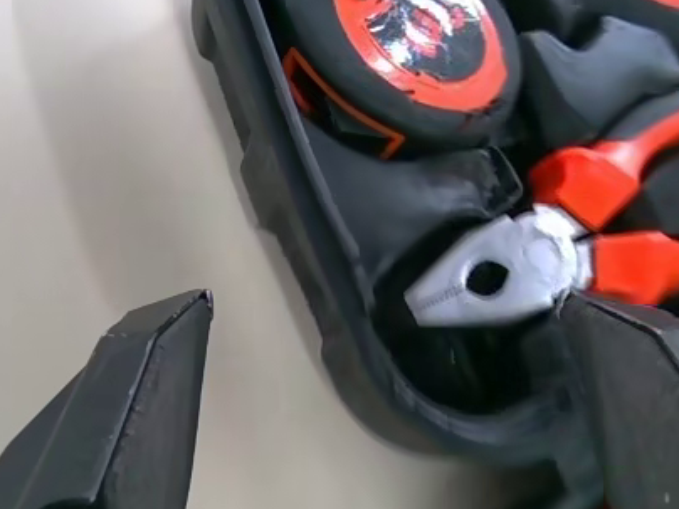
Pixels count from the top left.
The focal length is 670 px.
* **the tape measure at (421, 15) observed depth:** 152 mm.
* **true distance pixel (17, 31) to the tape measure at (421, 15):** 97 mm.
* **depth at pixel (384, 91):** 142 mm.
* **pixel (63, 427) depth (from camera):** 66 mm.
